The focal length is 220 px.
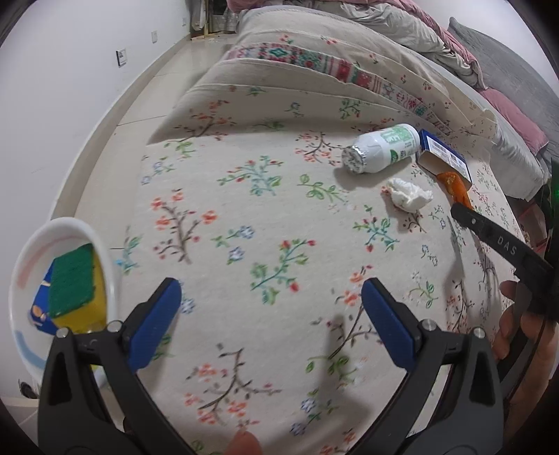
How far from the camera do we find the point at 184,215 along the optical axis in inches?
5.91

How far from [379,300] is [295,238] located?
0.247ft

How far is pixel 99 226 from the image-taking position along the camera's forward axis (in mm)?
470

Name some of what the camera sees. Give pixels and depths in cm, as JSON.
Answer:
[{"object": "floral cloth", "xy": [245, 217], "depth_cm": 15.4}]

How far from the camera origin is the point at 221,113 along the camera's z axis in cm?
18.6

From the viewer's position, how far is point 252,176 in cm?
17.5

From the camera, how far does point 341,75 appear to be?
17.2 centimetres

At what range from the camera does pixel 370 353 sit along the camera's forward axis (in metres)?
0.11

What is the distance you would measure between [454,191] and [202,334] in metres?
0.29

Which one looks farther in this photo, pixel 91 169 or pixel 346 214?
pixel 91 169

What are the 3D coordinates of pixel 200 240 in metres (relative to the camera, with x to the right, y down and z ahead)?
(-0.048, 0.014, 0.141)

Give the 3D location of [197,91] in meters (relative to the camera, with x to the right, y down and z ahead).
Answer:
(-0.071, -0.124, 0.172)

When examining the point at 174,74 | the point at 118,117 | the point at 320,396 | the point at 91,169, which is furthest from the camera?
the point at 174,74

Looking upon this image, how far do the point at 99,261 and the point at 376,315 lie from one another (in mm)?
210

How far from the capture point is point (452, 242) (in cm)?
15.9

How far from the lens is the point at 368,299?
101mm

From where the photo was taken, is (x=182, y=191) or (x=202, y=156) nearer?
(x=182, y=191)

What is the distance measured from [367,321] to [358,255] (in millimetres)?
48
